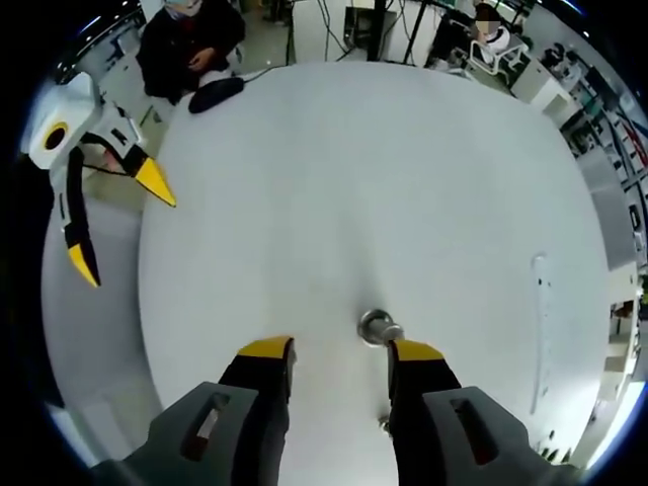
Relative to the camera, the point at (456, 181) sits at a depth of 0.245 metres.
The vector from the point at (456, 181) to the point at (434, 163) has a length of 0.038 metres.
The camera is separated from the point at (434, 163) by 0.250 metres.
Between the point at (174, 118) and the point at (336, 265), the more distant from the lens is the point at (174, 118).
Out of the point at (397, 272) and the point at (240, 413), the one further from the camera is the point at (397, 272).
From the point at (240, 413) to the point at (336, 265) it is 0.175 metres.
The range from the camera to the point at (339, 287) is 0.210 metres.
